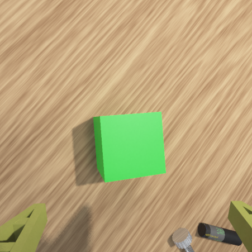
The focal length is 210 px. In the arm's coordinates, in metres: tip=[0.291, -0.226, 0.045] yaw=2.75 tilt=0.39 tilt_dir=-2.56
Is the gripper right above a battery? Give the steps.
Battery: at (218, 234)
Going straight down, the gripper lands at: (108, 169)
Offset right in the picture: about 0.126 m
Offset up in the picture: about -0.086 m
Picture right, in the arm's axes = (cos(yaw), sin(yaw)) = (cos(2.75), sin(2.75)) = (-0.924, 0.382)
Picture up, in the arm's axes = (-sin(yaw), cos(yaw)) = (-0.382, -0.924)
Move = offset right * picture right + offset up * picture up = 0.126 * (-0.924, 0.382) + (-0.086) * (-0.382, -0.924) = (-0.084, 0.128) m
Goal = tip + move = (0.291, -0.226) + (-0.084, 0.128) = (0.207, -0.098) m
Length of the move = sqrt((-0.084)^2 + 0.128^2) = 0.153 m
Lined up (within 0.02 m)? 0.153 >= 0.02, so no
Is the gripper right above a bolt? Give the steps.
Bolt: at (184, 242)
Going straight down, the gripper lands at: (108, 169)
Offset right in the picture: about 0.083 m
Offset up in the picture: about -0.086 m
Picture right, in the arm's axes = (cos(yaw), sin(yaw)) = (cos(2.75), sin(2.75)) = (-0.924, 0.382)
Picture up, in the arm's axes = (-sin(yaw), cos(yaw)) = (-0.382, -0.924)
Move = offset right * picture right + offset up * picture up = 0.083 * (-0.924, 0.382) + (-0.086) * (-0.382, -0.924) = (-0.044, 0.111) m
Goal = tip + move = (0.291, -0.226) + (-0.044, 0.111) = (0.247, -0.115) m
Length of the move = sqrt((-0.044)^2 + 0.111^2) = 0.119 m
Lined up (within 0.02 m)? 0.119 >= 0.02, so no
